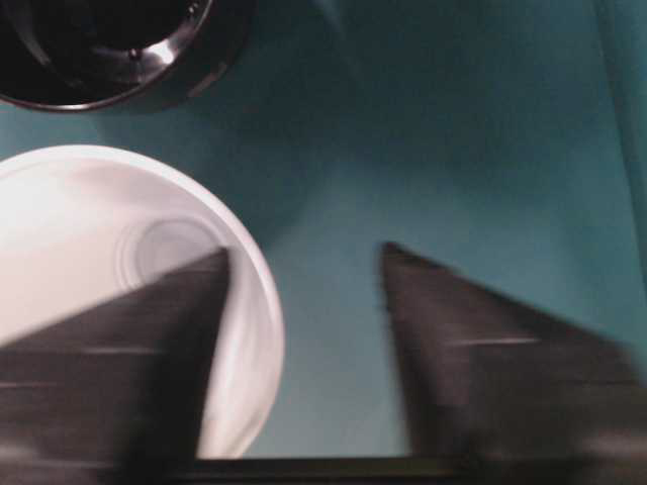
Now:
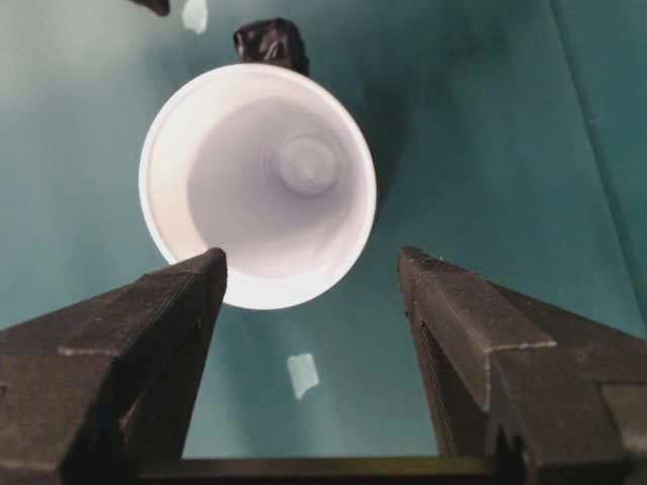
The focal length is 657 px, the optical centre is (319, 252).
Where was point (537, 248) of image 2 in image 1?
[500, 70]
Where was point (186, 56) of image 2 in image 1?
out of view
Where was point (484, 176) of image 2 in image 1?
out of view
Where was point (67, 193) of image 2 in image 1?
out of view
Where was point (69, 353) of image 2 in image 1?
on the gripper
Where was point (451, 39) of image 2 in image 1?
out of view
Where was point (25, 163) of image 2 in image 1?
out of view
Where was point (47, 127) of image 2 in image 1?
out of view
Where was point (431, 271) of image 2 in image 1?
on the gripper
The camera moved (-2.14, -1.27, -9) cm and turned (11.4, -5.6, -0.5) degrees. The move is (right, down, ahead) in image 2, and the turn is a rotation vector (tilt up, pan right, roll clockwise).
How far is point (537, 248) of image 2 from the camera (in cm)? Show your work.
Match in image 1: (500, 70)
Lens distortion: small
Without the rotation = (500, 70) rotated by (-11.4, 5.6, 0.5) degrees = (565, 203)
Shift in y = 203 - 248 = -45 px
Pixels from centre = 203 - 252 = -49 px
Depth = (focal length * move down - pixels from centre * move ahead) / shift = (657 * (-1.27) - (-49) * (-9)) / (-45) = (-834.39 - 441) / (-45) = -1275.39 / (-45) = 28.3 cm
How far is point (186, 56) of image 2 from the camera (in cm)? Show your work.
Match in image 1: out of view, so can't triangulate
Depth ≈ 31.1 cm
